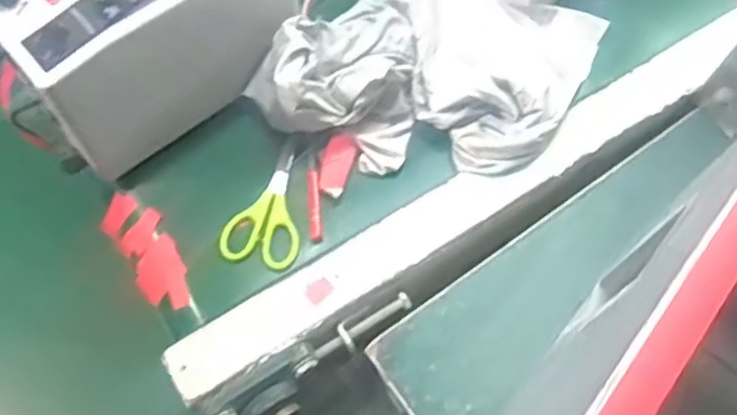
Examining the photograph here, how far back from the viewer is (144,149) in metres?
0.599

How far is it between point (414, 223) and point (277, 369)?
155 mm

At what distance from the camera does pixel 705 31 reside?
0.649m

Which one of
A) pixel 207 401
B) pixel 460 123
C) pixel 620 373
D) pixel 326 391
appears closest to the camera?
pixel 620 373

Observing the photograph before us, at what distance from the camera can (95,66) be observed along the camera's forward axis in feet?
1.630

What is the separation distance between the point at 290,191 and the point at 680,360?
39.7cm

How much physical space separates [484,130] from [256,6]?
8.30 inches

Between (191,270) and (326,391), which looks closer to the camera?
(191,270)

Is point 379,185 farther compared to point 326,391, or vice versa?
point 326,391

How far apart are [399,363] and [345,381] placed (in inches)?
9.32

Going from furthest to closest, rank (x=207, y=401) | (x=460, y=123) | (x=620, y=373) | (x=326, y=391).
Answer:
(x=326, y=391) > (x=460, y=123) > (x=207, y=401) > (x=620, y=373)

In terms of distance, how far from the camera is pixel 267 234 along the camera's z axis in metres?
0.582

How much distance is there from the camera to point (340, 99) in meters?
0.584

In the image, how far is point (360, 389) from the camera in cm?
78.0

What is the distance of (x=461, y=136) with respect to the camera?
1.950 ft

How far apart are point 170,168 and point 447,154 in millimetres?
235

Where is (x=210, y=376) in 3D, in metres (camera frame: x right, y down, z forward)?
(-0.114, 0.123, 0.540)

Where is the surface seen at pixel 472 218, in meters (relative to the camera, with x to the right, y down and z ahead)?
(0.087, 0.008, 0.586)

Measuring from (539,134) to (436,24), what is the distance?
13.0 cm

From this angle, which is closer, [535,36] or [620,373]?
[620,373]

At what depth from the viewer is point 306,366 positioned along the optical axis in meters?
0.553

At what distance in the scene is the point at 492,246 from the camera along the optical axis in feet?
1.921

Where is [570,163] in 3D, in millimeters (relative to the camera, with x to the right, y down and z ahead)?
(174, -39, 604)
